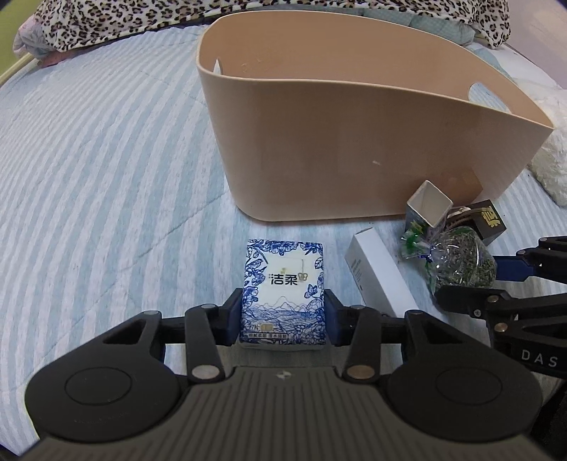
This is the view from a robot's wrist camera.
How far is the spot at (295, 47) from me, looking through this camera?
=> It's roughly 9.3 inches from the lens.
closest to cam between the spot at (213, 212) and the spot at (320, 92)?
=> The closer one is the spot at (320, 92).
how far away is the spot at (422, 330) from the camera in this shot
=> It's about 3.0 inches away.
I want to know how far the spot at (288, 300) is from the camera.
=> I'd estimate 5.3 inches.
